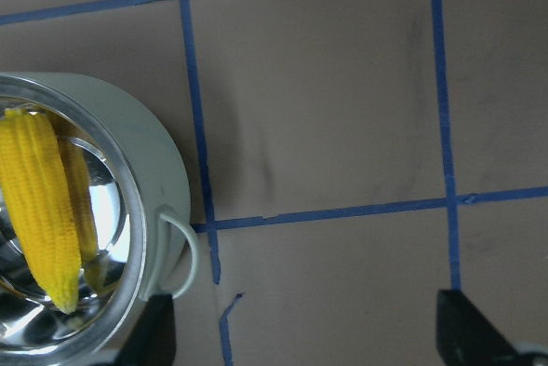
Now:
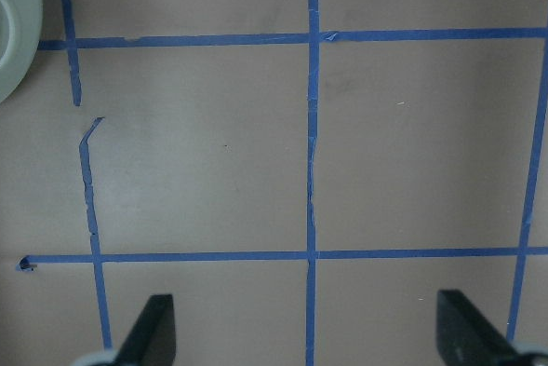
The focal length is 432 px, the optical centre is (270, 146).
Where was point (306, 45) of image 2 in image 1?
[444, 209]
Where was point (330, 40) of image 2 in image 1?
[468, 202]
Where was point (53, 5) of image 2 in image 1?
[193, 191]
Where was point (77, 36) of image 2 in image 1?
[217, 219]
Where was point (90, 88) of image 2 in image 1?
[230, 266]
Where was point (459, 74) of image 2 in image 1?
out of view
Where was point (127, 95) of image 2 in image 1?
[266, 270]
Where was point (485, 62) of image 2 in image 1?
out of view
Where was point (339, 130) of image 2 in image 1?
[484, 290]
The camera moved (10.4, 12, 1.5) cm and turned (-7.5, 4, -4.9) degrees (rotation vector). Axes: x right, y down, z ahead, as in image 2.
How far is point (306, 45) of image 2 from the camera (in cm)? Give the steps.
Match in image 1: (444, 209)
Lens distortion: small
Without the rotation = (444, 209) rotated by (7.5, -4, 4.9) degrees = (405, 164)
Parallax in y = 164 - 45 = 119 px
Pixels from centre = 164 - 146 = 18 px
Depth = (focal length · move down - pixels from centre · move ahead) / parallax = (432 · 12 - 18 · 1.5) / 119 = (5184 - 27) / 119 = 5157 / 119 = 43.3 cm
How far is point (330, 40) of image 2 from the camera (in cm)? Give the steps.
Match in image 1: (468, 202)
Lens distortion: small
Without the rotation = (468, 202) rotated by (7.5, -4, 4.9) degrees = (428, 159)
Parallax in y = 159 - 40 = 119 px
Pixels from centre = 159 - 146 = 13 px
Depth = (focal length · move down - pixels from centre · move ahead) / parallax = (432 · 12 - 13 · 1.5) / 119 = (5184 - 19.5) / 119 = 5164.5 / 119 = 43.4 cm
